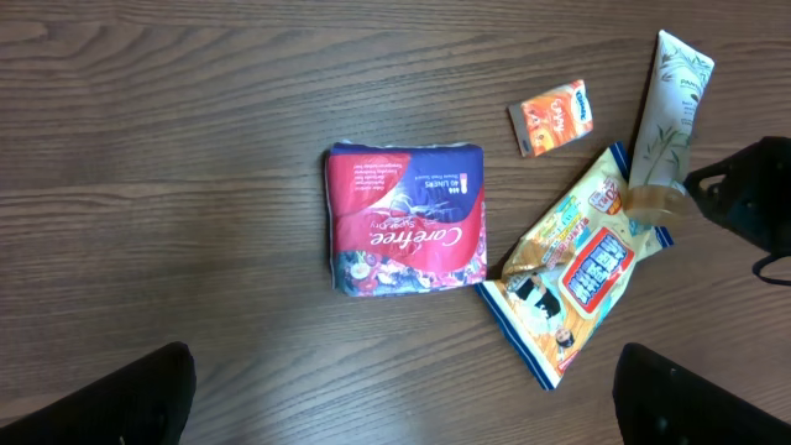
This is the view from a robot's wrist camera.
sideways move to the yellow snack bag located at <556, 292> ... Right 0.150 m.
the yellow snack bag located at <556, 292> forward offset from the jaw tips along the approach axis ... 0.239 m.
